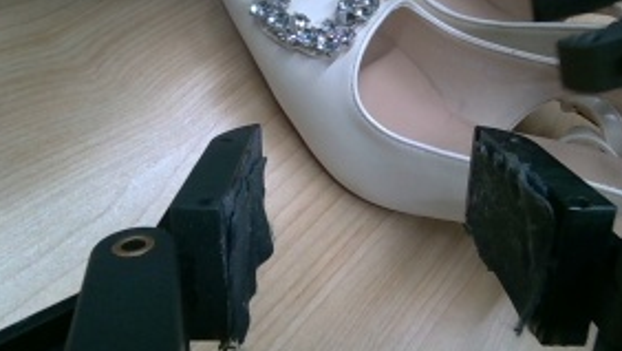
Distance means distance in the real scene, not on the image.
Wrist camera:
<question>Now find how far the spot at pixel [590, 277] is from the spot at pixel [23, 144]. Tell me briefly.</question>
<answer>Roughly 6.6 inches.</answer>
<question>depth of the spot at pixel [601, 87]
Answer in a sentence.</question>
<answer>The depth is 6.2 inches.</answer>
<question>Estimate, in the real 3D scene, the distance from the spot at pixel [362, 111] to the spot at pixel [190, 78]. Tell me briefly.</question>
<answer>roughly 2.9 inches</answer>
